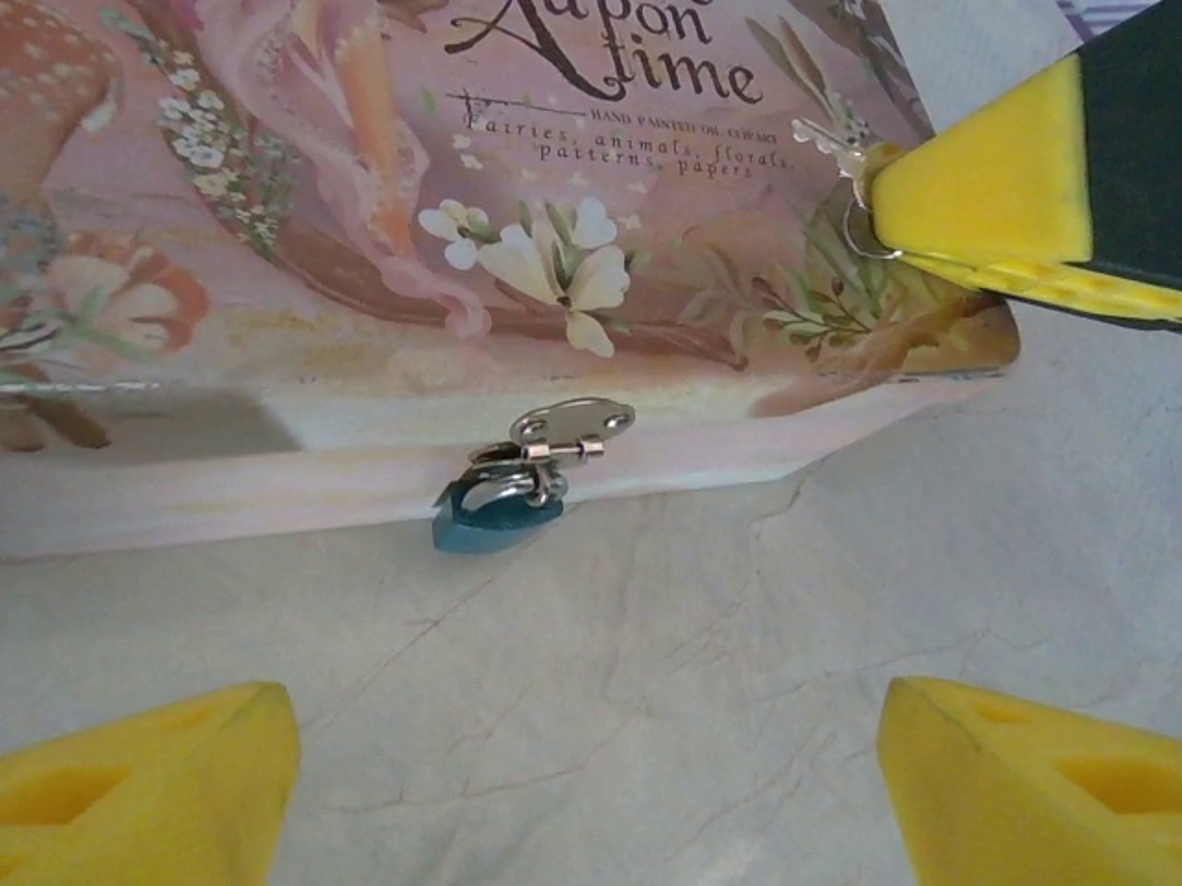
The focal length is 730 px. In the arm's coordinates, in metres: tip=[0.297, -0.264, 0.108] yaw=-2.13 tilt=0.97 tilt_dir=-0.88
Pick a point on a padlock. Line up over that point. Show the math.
Padlock: pixel (495, 521)
Where the gripper would land: (420, 750)
Offset right in the image: about 0.001 m
Offset up in the image: about 0.042 m
Image right, in the arm's axes = (cos(yaw), sin(yaw)) = (cos(-2.13), sin(-2.13)) = (-0.531, -0.848)
Image up, in the arm's axes = (-sin(yaw), cos(yaw)) = (0.848, -0.531)
Move = offset right * image right + offset up * image up = 0.001 * (-0.531, -0.848) + 0.042 * (0.848, -0.531) = (0.035, -0.023) m
New position = tip + move = (0.297, -0.264) + (0.035, -0.023) = (0.332, -0.287) m
Length of the move = sqrt(0.035^2 + (-0.023)^2) = 0.042 m
Lined up before moving (within 0.02 m)? 0.042 >= 0.02, so no
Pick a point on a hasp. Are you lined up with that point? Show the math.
Hasp: pixel (569, 427)
Where the gripper would land: (420, 750)
Offset right in the image: about 0.003 m
Offset up in the image: about 0.048 m
Image right, in the arm's axes = (cos(yaw), sin(yaw)) = (cos(-2.13), sin(-2.13)) = (-0.531, -0.848)
Image up, in the arm's axes = (-sin(yaw), cos(yaw)) = (0.848, -0.531)
Move = offset right * image right + offset up * image up = 0.003 * (-0.531, -0.848) + 0.048 * (0.848, -0.531) = (0.039, -0.028) m
New position = tip + move = (0.297, -0.264) + (0.039, -0.028) = (0.336, -0.292) m
Length of the move = sqrt(0.039^2 + (-0.028)^2) = 0.048 m
Lined up (within 0.02 m)? 0.048 >= 0.02, so no
